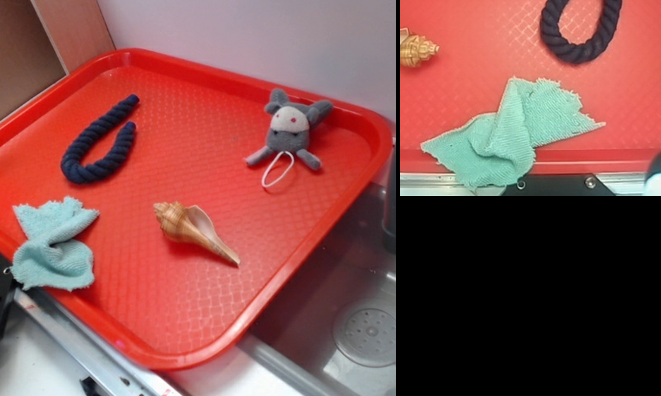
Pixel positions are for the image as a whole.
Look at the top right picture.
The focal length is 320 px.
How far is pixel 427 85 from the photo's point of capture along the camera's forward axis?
28.1 centimetres

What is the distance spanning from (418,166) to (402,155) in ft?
0.064

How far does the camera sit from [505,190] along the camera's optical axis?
0.266 metres

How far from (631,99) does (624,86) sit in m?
0.013

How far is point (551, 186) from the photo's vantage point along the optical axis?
26.5cm

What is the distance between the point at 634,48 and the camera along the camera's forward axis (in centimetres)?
28.3

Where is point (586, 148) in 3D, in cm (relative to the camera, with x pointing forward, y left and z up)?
(27.8, -4.9, -4.4)

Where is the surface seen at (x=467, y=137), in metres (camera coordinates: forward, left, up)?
(0.271, 0.053, -0.034)

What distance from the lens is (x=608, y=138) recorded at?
0.279 metres

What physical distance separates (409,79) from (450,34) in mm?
54

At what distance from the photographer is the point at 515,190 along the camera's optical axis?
0.872 ft

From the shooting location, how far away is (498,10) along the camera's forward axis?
0.282 meters

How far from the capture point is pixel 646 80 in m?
0.282

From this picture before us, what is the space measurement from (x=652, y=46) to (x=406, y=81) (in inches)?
8.83

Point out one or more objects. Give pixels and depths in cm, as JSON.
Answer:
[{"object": "shell", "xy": [400, 48], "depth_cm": 25.3}]
